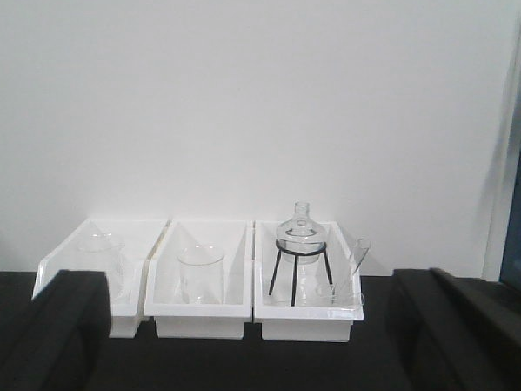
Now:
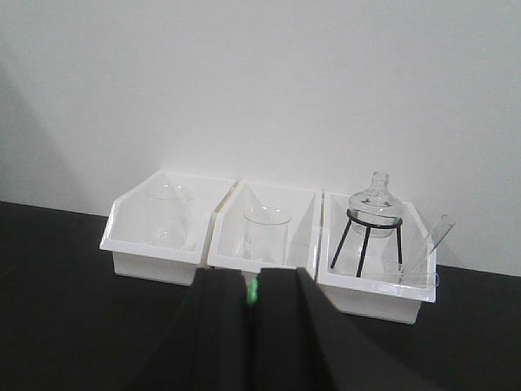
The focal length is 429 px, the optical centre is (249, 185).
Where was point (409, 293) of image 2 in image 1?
[340, 314]
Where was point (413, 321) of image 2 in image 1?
[347, 339]
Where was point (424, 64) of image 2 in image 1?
[331, 95]
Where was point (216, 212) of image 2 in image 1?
[148, 260]
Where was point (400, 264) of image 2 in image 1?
[331, 284]
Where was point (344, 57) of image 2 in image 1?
[257, 94]
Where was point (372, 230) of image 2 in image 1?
[300, 258]
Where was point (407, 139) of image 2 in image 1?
[324, 164]
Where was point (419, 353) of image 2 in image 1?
[355, 371]
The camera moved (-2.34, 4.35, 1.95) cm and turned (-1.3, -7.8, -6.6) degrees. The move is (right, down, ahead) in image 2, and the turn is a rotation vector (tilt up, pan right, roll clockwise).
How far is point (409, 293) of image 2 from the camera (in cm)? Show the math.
Match in image 1: (340, 314)
Lens distortion: small
Corrected for the turn = (340, 314) rotated by (1.3, 7.8, 6.6) degrees = (387, 321)
Disparity in y = 321 - 293 = 28 px
Pixels from centre = 321 - 185 = 136 px
Depth = (focal length × move down - pixels from centre × move ahead) / disparity = (429 × 4.35 - 136 × 1.95) / 28 = (1866.15 - 265.2) / 28 = 1600.95 / 28 = 57.2 cm
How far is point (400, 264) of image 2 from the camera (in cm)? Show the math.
Match in image 1: (331, 284)
Lens distortion: small
Corrected for the turn = (331, 284) rotated by (1.3, 7.8, 6.6) degrees = (381, 289)
Disparity in y = 289 - 264 = 25 px
Pixels from centre = 289 - 185 = 104 px
Depth = (focal length × move down - pixels from centre × move ahead) / disparity = (429 × 4.35 - 104 × 1.95) / 25 = (1866.15 - 202.8) / 25 = 1663.35 / 25 = 66.5 cm
